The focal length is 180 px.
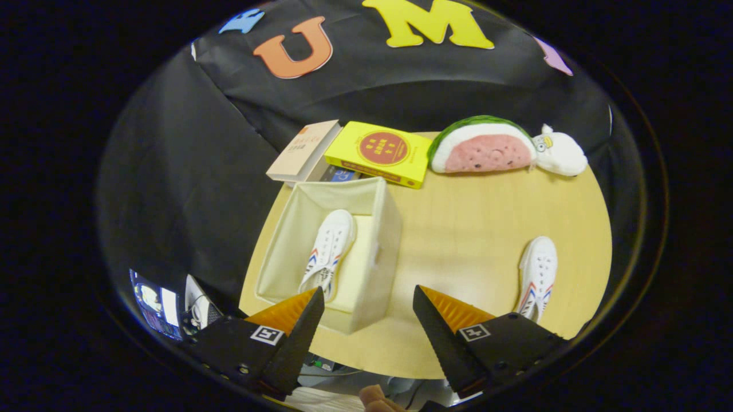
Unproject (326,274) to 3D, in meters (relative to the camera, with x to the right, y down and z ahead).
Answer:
(-0.091, 0.148, 0.343)

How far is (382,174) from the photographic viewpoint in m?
0.447

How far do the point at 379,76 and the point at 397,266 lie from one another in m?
0.634

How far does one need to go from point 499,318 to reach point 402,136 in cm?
50.8

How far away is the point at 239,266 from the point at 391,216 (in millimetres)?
888

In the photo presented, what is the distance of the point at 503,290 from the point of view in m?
0.257

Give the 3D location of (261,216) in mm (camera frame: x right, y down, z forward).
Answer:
(-568, 35, 828)

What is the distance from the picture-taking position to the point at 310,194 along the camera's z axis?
0.367m

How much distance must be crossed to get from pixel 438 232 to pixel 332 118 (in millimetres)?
603

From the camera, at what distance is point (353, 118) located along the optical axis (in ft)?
2.022

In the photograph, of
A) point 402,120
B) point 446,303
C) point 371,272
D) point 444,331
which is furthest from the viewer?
point 402,120

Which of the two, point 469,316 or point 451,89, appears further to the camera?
point 451,89

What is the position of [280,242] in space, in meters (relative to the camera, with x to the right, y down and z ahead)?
(-0.169, 0.068, 0.306)

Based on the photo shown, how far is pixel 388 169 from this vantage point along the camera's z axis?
1.410 ft

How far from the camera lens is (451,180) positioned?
1.453 ft

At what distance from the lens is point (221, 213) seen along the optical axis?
63.1 cm

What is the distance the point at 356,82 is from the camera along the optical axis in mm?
469

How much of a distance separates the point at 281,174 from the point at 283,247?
25.5 cm

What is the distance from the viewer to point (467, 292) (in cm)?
28.6

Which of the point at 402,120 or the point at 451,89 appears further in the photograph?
the point at 402,120

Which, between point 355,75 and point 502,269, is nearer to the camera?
point 502,269

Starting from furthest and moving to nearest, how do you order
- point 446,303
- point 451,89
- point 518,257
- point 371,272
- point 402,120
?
point 402,120 → point 451,89 → point 518,257 → point 371,272 → point 446,303

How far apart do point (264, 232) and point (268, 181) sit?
1.340 feet
